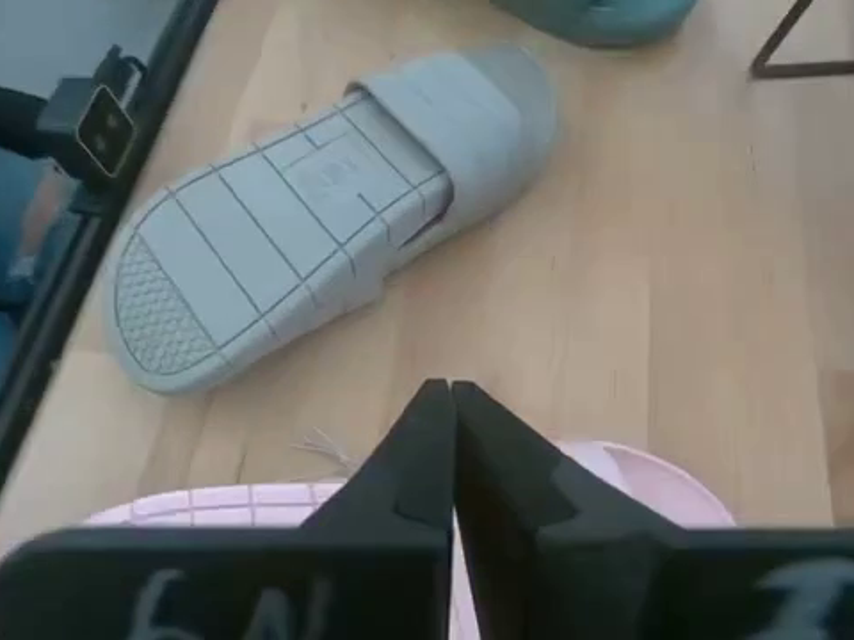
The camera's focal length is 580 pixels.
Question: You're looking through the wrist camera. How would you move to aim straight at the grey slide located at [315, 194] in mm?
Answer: 55 to the left / 11 up

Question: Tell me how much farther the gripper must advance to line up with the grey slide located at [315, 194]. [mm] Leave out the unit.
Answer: 209

